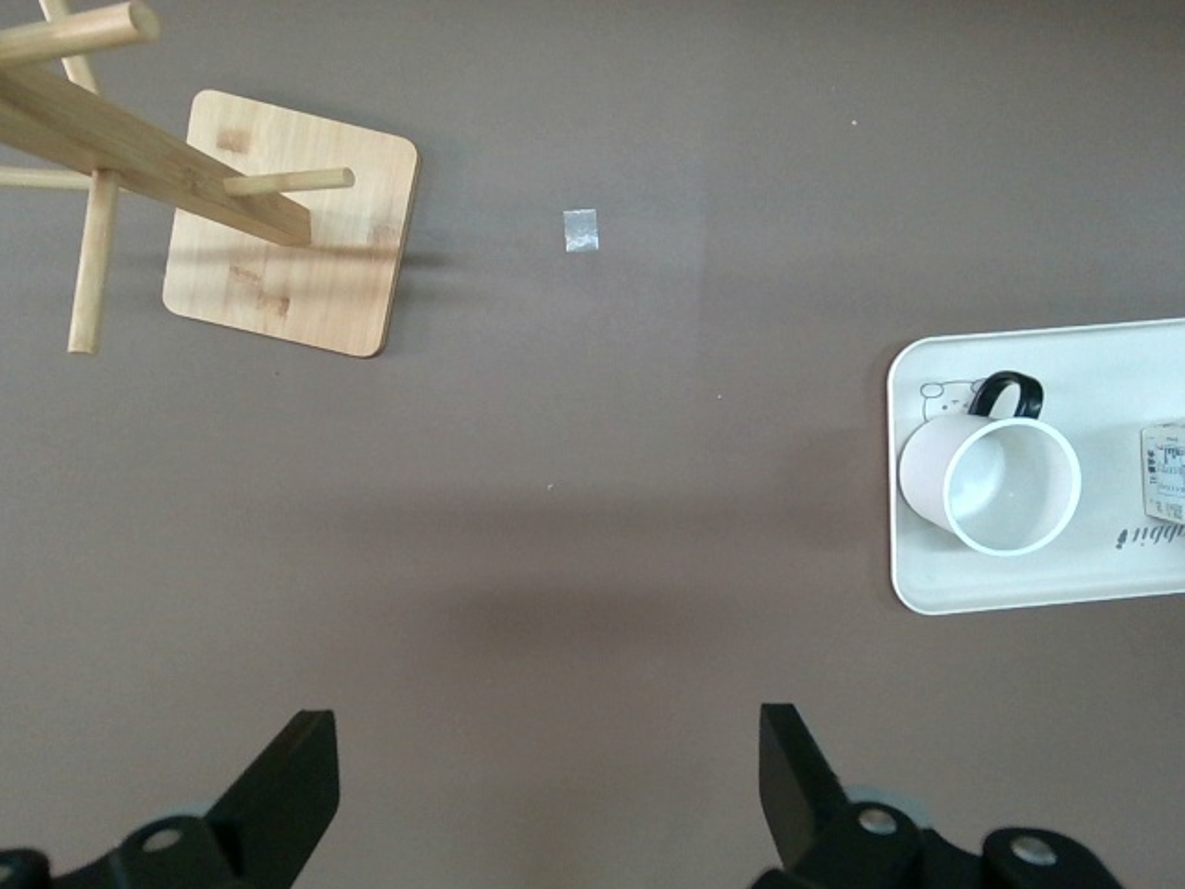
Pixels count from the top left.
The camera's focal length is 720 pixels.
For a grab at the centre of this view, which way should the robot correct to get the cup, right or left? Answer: Right
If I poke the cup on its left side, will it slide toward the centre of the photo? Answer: No
